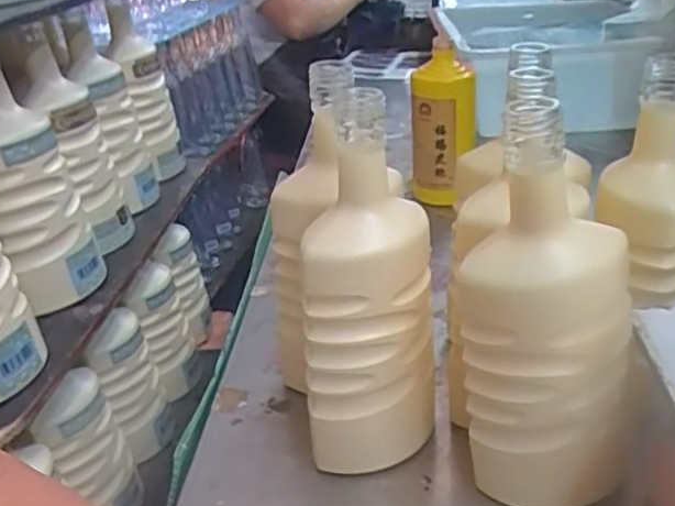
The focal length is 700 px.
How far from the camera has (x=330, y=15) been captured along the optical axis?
1.32m

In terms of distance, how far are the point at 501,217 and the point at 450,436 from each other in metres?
0.18

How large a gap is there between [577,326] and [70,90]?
0.55m

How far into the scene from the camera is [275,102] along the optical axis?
1552mm

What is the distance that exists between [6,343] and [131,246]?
23.2 cm

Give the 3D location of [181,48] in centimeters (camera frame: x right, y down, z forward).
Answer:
(-25.0, -32.9, 114.5)

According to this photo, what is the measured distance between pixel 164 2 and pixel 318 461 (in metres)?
0.84

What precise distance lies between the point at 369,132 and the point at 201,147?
851 millimetres

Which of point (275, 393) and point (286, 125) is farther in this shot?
point (286, 125)

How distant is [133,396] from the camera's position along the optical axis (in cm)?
81.2

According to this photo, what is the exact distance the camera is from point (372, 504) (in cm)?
46.1

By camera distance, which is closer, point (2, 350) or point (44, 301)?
point (2, 350)

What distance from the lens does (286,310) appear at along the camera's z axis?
1.725 ft

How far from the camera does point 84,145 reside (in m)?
0.71

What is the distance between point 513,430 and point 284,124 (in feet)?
4.08

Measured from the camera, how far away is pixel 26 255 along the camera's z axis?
0.64 meters

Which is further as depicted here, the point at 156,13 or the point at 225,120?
the point at 225,120

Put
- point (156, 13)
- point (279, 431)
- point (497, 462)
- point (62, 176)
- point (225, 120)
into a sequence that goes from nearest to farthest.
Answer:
point (497, 462) → point (279, 431) → point (62, 176) → point (156, 13) → point (225, 120)

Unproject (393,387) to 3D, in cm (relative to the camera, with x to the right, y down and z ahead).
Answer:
(3.7, 8.9, 45.5)

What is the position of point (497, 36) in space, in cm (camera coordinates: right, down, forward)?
(27.9, -37.6, 120.2)

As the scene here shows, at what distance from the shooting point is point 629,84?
93.9 centimetres

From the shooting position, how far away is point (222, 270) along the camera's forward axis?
1.35 metres

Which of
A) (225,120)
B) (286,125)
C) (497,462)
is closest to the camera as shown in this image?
(497,462)
